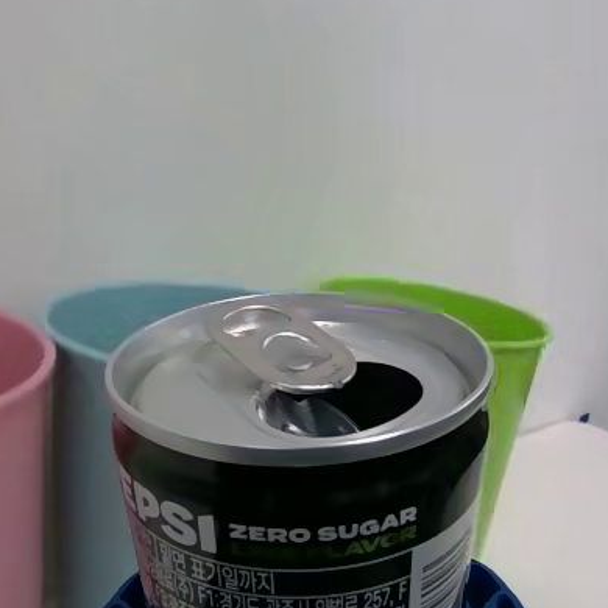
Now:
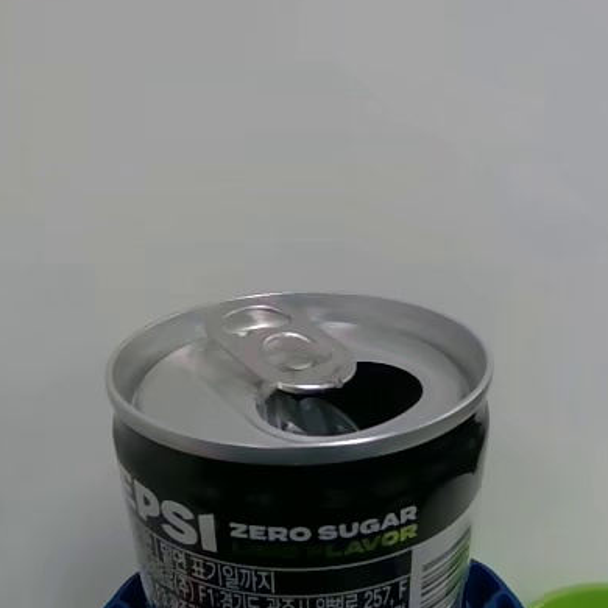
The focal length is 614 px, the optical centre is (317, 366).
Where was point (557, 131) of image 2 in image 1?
out of view
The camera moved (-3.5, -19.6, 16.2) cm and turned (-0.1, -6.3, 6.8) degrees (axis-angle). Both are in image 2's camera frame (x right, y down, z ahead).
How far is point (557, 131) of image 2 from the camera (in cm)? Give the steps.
Same point in image 1: out of view, so can't triangulate
Depth by eye ≈ 26.8 cm
